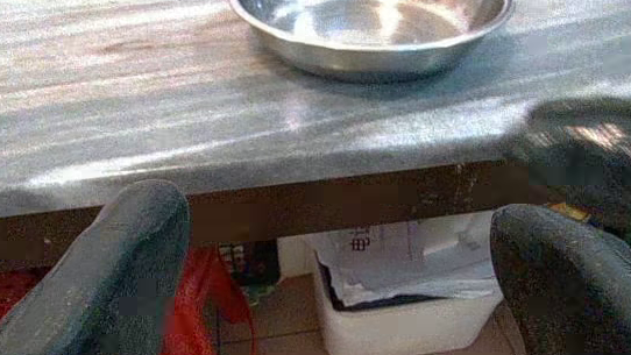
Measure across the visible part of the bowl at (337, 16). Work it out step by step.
Real size ~ 13.9 cm
Opposite edges: (240, 16), (509, 16)
Size in the image = 509 - 240 = 269 px
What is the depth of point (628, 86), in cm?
23.3
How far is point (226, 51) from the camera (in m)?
0.270
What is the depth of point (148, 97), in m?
0.238
